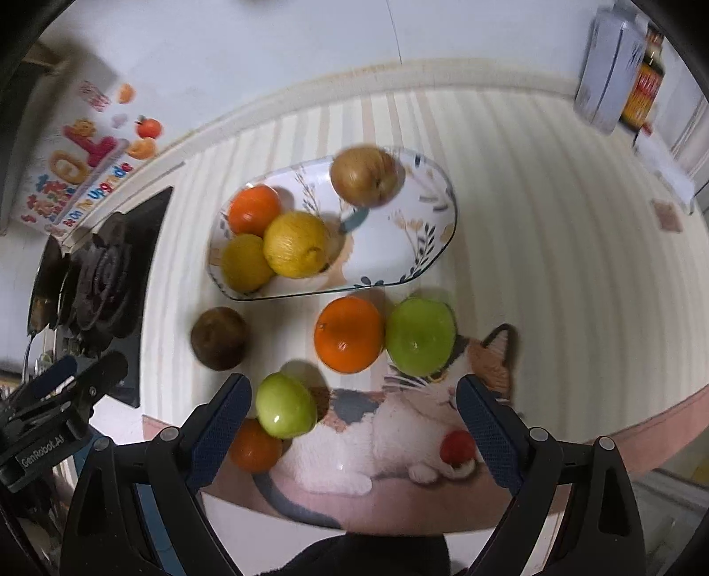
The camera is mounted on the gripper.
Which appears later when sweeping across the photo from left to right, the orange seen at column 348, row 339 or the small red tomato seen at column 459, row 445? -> The small red tomato.
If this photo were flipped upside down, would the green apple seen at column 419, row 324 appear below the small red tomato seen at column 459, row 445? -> Yes.
